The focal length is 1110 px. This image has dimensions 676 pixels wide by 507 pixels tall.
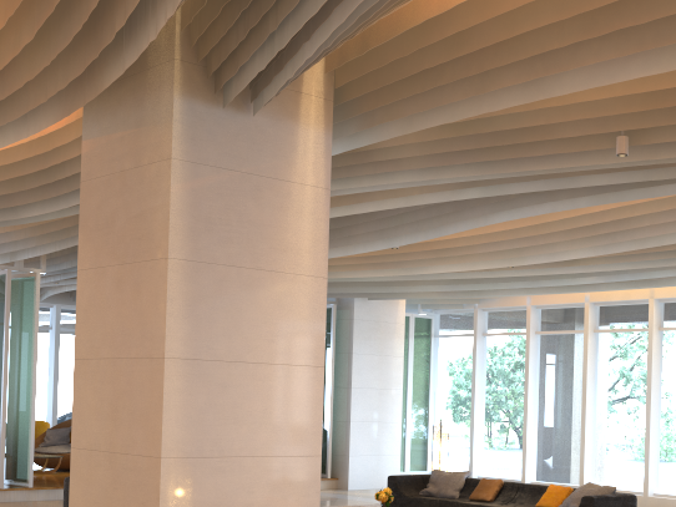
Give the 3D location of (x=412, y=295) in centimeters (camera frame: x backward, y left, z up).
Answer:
(-1961, -131, -74)

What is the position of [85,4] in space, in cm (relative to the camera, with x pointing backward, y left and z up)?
(-643, 136, 134)

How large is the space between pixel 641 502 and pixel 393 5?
1340 centimetres

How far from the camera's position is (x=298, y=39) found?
641 cm

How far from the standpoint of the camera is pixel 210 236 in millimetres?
7309

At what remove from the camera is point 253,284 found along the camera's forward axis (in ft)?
24.5

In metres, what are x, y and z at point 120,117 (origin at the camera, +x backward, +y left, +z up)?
(-7.78, 1.44, 0.89)

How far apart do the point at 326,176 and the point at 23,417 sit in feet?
34.8

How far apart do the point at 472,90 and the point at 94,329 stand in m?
3.04

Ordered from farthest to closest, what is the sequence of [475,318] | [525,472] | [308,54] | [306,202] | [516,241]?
[475,318] > [525,472] > [516,241] > [306,202] > [308,54]

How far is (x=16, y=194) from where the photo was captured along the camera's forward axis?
12.2 m

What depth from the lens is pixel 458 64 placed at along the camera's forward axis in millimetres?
7039

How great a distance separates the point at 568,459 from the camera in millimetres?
19294

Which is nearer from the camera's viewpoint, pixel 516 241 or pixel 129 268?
pixel 129 268

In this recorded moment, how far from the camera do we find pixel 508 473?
2039 centimetres

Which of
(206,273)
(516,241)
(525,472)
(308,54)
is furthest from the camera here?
(525,472)

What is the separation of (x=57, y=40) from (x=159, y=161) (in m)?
0.90

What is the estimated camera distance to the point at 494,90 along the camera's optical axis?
7.09m

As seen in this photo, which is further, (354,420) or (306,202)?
(354,420)

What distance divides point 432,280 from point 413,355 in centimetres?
377

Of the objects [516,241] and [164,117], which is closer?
[164,117]

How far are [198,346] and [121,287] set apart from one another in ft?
2.45

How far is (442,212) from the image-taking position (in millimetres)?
11917
